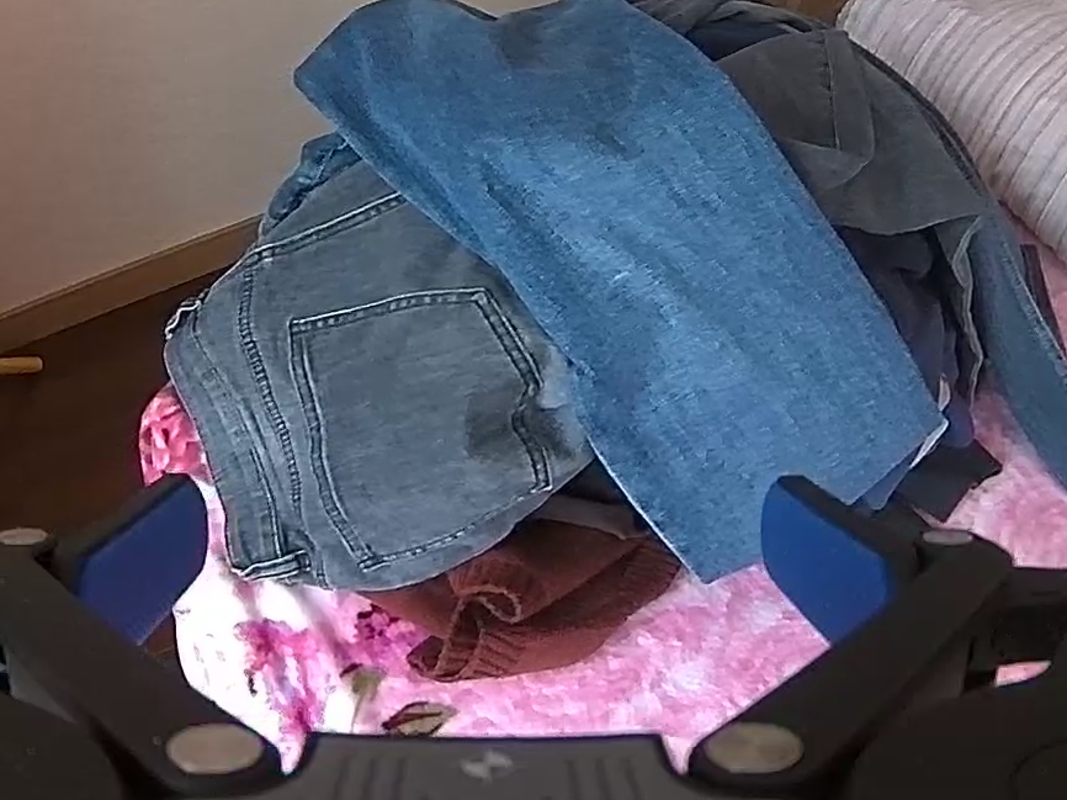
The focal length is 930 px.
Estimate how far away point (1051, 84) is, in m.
0.793
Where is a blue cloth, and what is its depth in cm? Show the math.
Position in the image: (568, 139)
Edge pixels: (533, 316), (767, 128)
Size in the image = √((767 - 533)² + (316 - 128)²) = 300 px
Physical size ≈ 14.6 cm
Distance = focal length · physical size / size in the image = 930 · 14.6 / 300 = 45.3 cm
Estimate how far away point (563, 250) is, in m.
0.448
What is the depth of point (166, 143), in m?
1.471
